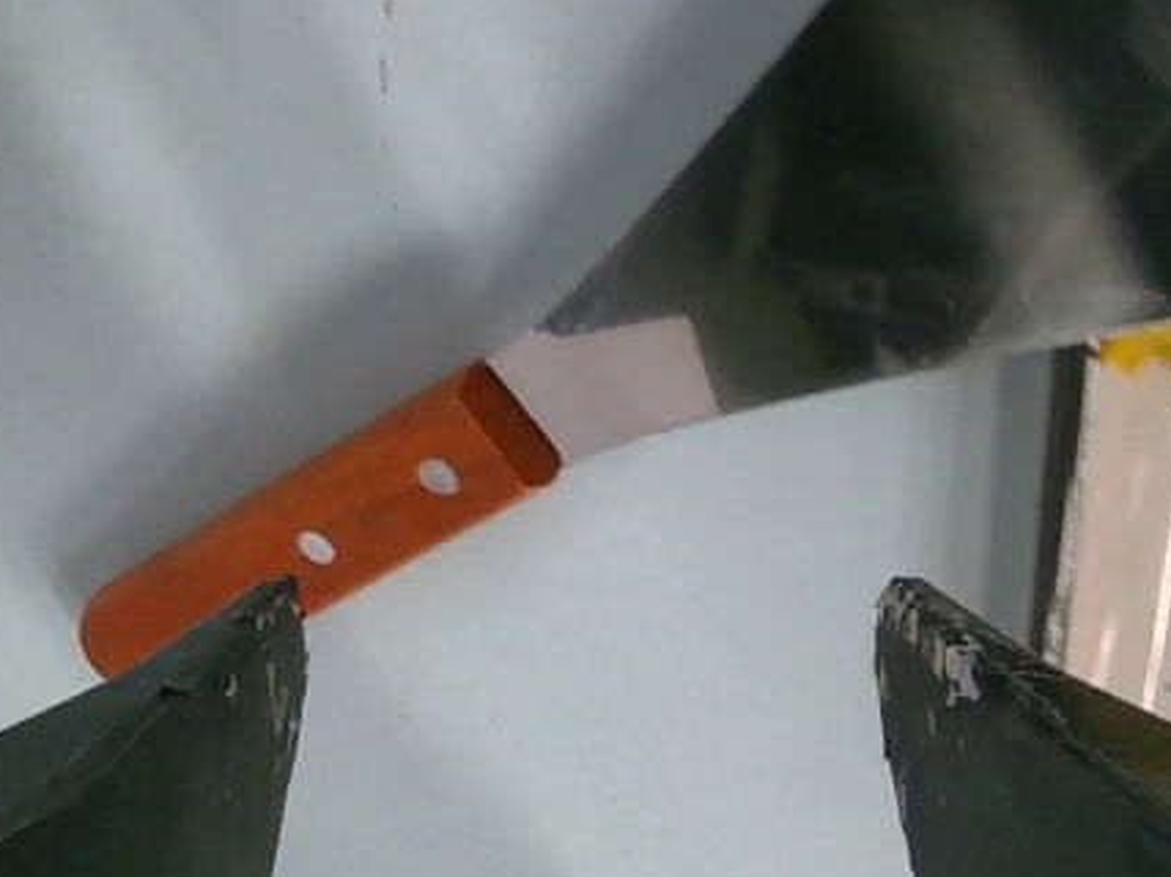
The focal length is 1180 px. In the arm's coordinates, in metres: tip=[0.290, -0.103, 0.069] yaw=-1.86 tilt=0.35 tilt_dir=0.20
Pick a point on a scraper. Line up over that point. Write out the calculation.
Scraper: pixel (1054, 102)
Spot straight below the gripper: (648, 406)
Error right in the image: about 0.051 m
Error up in the image: about 0.056 m
Image right, in the arm's axes = (cos(yaw), sin(yaw)) = (cos(-1.86), sin(-1.86)) = (-0.285, -0.958)
Image up, in the arm's axes = (-sin(yaw), cos(yaw)) = (0.958, -0.285)
Move = error right * image right + error up * image up = 0.051 * (-0.285, -0.958) + 0.056 * (0.958, -0.285) = (0.039, -0.065) m
Goal = tip + move = (0.290, -0.103) + (0.039, -0.065) = (0.329, -0.168) m
Length of the move = sqrt(0.039^2 + (-0.065)^2) = 0.076 m
Lined up already (within 0.02 m)? 0.076 >= 0.02, so no
